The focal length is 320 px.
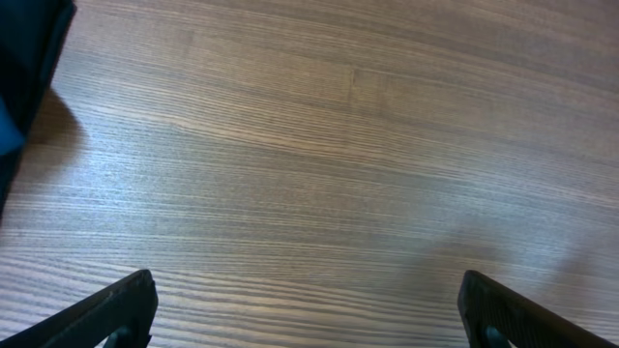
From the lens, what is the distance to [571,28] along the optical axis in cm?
40.1

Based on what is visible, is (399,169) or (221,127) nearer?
(221,127)

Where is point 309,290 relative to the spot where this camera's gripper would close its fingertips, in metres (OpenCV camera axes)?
(0.001, 0.071, 0.188)

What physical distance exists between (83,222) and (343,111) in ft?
0.821

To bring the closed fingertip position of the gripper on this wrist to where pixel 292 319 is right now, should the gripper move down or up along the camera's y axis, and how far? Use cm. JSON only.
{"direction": "down", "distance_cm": 9.4}

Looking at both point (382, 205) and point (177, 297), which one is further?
point (382, 205)

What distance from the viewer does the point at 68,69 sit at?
0.887 feet

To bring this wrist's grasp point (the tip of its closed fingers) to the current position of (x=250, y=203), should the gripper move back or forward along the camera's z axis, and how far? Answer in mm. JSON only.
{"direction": "forward", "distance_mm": 189}

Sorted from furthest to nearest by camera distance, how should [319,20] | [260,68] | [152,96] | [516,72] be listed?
1. [516,72]
2. [319,20]
3. [260,68]
4. [152,96]

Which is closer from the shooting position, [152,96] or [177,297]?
[177,297]

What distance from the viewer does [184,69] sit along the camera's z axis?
0.954ft

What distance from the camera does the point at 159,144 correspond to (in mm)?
276

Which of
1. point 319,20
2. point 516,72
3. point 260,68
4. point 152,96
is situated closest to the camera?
point 152,96

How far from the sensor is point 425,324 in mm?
301

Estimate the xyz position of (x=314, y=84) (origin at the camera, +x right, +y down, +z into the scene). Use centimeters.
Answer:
(0.5, -9.1, 31.5)

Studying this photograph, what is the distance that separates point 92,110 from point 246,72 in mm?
138

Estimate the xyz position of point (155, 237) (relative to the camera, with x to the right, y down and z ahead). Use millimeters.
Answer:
(-131, 53, 263)

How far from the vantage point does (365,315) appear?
0.290 m

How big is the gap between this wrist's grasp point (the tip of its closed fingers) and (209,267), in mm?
199

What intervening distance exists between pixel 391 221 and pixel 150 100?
0.252 metres

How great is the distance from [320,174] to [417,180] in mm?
102

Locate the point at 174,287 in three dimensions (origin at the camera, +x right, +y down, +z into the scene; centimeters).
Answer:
(-11.3, 9.4, 26.1)

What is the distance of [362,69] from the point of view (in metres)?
0.329

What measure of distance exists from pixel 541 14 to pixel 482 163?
22.4 cm

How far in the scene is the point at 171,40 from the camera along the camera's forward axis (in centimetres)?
29.3

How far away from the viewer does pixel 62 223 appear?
0.251m

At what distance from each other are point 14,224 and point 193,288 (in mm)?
147
